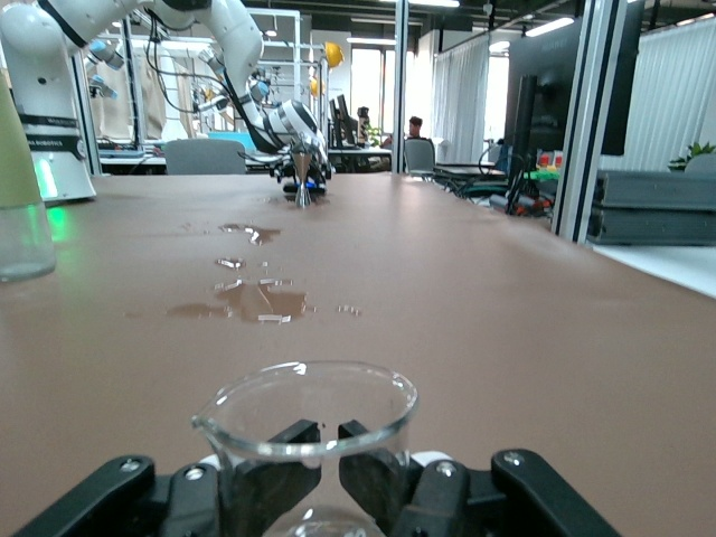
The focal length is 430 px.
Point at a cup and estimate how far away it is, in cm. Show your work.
Pixel: (337, 478)
Opposite edges: (213, 449), (407, 449)
Size in the image = 407 - 213 = 194 px
Physical size ≈ 4.9 cm
Distance from the camera = focal length · physical size / size in the image = 430 · 4.9 / 194 = 10.9 cm
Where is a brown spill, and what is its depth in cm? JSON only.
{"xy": [260, 235], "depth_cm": 73.0}
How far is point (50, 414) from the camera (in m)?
0.269
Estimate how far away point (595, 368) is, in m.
0.334
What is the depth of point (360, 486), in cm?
10.6
